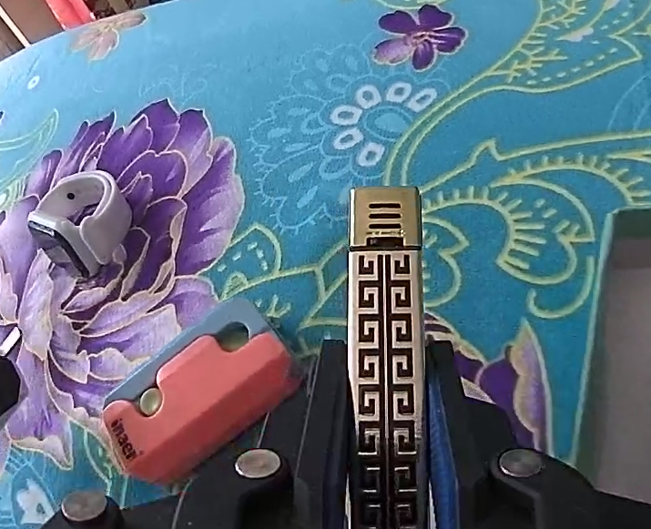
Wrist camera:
Prompt: Is pixel (321, 28) less than 60 centimeters from the camera? Reply YES or NO.
Response: YES

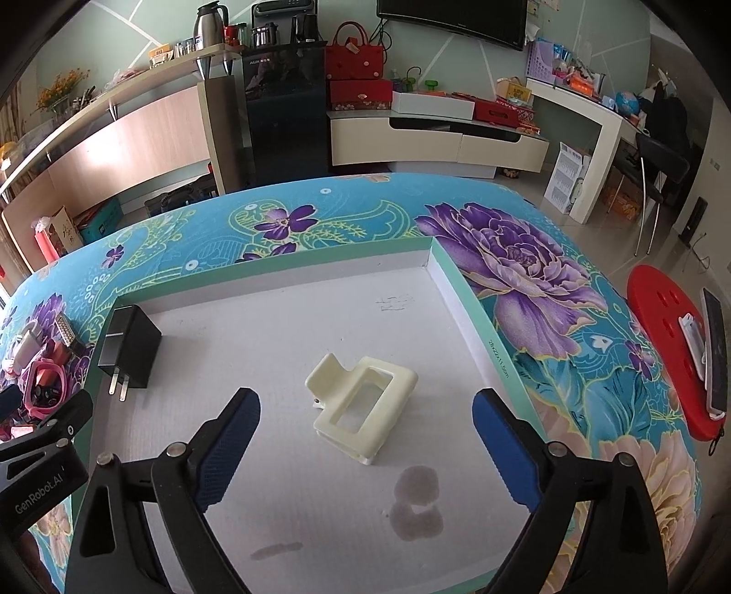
Prompt: Is pixel (548, 190) less than 70 centimeters from the camera? Reply YES or NO.
Response: NO

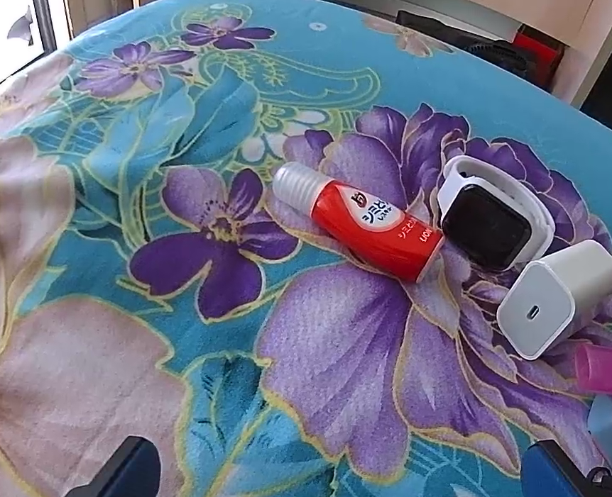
Prompt: Is pixel (194, 248) less than 25 centimeters from the camera? Reply YES or NO.
Response: YES

